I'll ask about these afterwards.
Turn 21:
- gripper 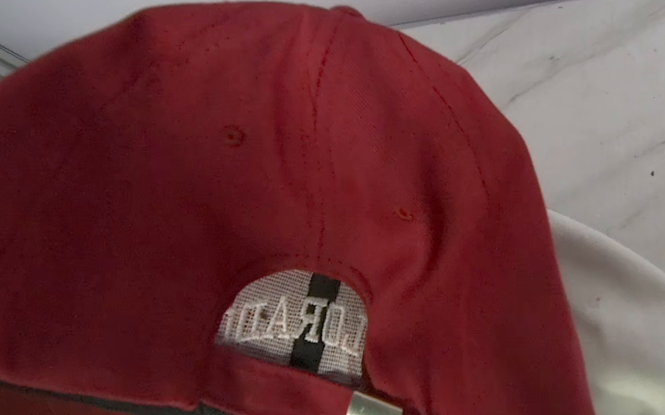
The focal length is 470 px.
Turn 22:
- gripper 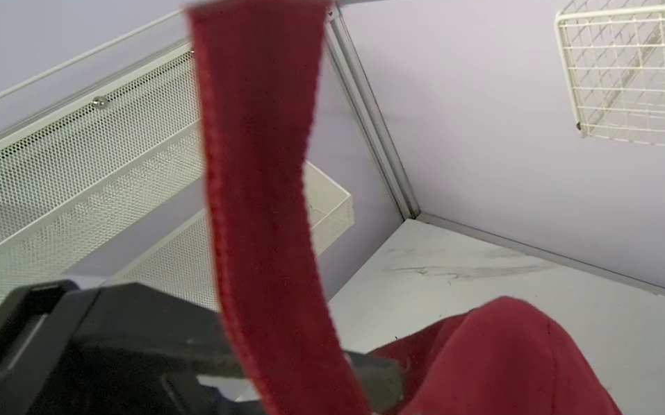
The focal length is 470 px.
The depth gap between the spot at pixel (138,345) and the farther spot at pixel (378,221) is 719 mm.
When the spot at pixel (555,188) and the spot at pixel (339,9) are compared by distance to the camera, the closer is the spot at pixel (555,188).
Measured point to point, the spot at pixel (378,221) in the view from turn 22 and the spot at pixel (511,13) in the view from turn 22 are 459 mm apart.
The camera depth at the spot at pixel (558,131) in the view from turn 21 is 302 mm.
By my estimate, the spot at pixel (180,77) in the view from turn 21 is 157 mm from the camera.
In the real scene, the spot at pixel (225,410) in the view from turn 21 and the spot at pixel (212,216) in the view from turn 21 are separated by 63 mm, point to point.
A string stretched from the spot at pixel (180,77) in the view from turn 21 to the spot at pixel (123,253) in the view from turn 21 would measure 54 mm.
